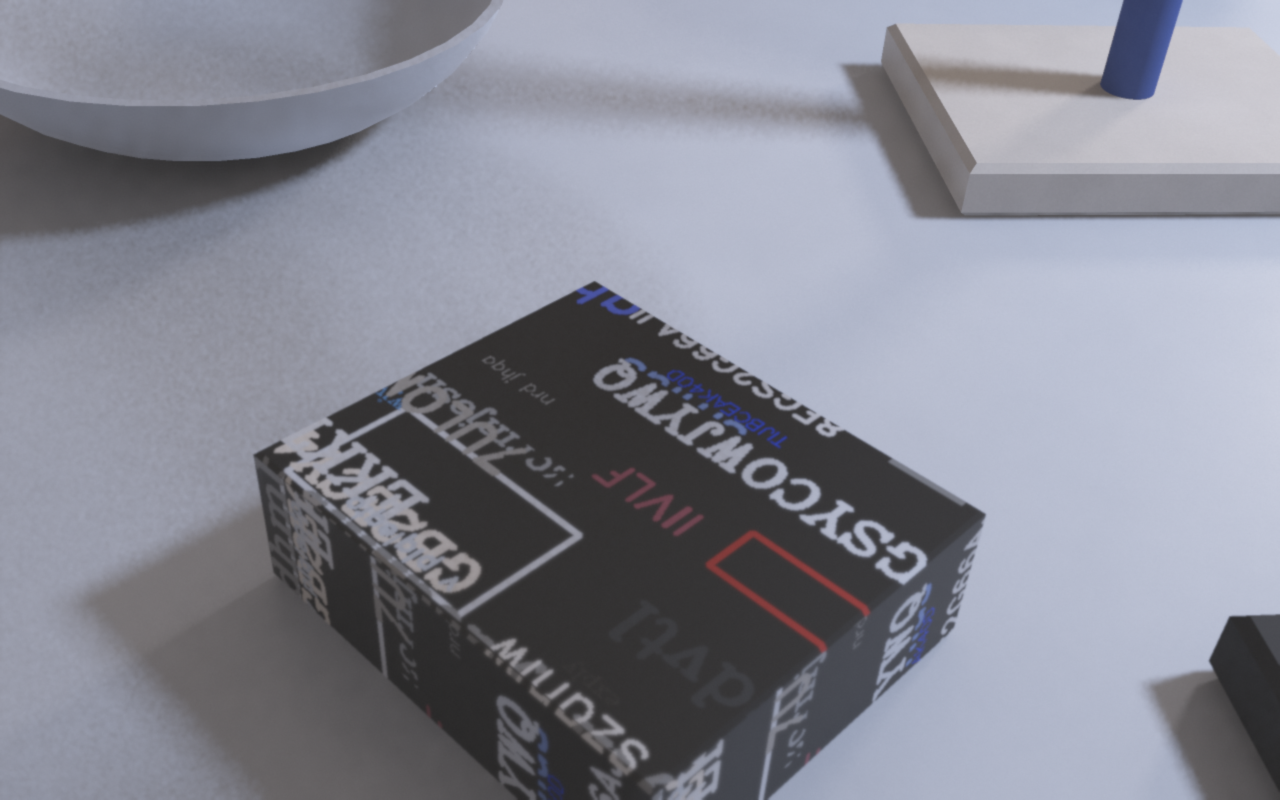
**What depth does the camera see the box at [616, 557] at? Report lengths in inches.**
7.9

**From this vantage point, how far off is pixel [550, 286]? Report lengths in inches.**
12.1

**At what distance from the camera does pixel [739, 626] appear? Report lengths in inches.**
7.5

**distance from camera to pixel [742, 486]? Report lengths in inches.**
8.4

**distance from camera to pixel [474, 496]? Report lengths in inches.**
8.2

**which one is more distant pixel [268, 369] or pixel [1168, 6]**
pixel [1168, 6]

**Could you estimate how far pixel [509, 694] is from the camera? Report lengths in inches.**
7.3

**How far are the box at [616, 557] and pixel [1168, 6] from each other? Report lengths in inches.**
9.5

